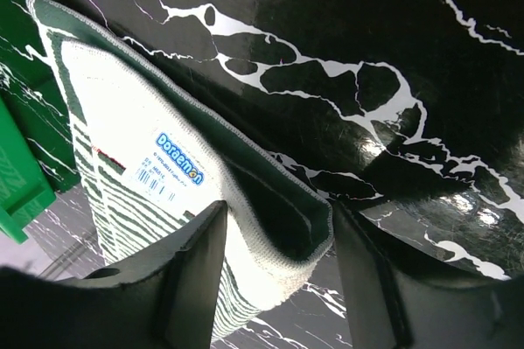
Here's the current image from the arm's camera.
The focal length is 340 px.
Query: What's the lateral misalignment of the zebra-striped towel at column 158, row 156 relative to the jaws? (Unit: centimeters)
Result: From here, 5.9 cm left.
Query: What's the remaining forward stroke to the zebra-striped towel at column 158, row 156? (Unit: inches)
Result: It's 1.2 in.
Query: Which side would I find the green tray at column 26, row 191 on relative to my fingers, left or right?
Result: For the green tray at column 26, row 191, it's left.
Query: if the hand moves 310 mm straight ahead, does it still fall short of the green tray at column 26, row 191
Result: Nope
